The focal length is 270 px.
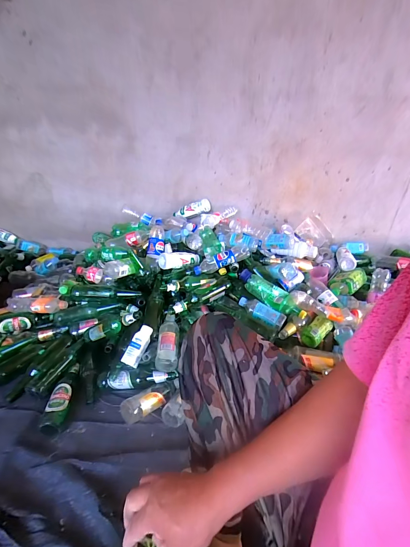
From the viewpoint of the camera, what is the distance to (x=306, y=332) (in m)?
0.902

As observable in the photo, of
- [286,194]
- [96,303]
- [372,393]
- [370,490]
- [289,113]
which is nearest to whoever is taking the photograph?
[370,490]

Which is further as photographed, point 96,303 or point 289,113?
point 289,113

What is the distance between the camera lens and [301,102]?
1.127 meters

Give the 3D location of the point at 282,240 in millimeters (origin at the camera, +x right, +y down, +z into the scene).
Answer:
(318, -135, 1109)

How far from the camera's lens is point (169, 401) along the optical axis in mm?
819

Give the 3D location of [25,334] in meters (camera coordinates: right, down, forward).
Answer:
(-0.673, 0.227, 1.015)

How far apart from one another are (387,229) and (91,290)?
4.406 feet

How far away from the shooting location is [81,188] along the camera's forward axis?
141.0cm

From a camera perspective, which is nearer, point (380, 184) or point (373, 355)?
point (373, 355)

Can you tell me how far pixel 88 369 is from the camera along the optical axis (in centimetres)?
93.1

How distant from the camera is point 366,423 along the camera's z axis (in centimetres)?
22.7

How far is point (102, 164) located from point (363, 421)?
144.7 cm

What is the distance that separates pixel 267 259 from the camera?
3.768 ft

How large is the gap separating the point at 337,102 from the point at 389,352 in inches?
48.58

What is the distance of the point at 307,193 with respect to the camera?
1262 mm

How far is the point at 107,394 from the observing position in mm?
895

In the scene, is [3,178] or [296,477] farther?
[3,178]

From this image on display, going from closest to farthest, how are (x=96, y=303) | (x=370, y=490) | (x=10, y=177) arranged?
(x=370, y=490) → (x=96, y=303) → (x=10, y=177)

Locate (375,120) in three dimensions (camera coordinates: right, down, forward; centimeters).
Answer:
(70.7, -63.4, 112.4)

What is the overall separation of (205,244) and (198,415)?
2.510 feet

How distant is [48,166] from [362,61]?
1473 mm

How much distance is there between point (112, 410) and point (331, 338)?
2.563ft
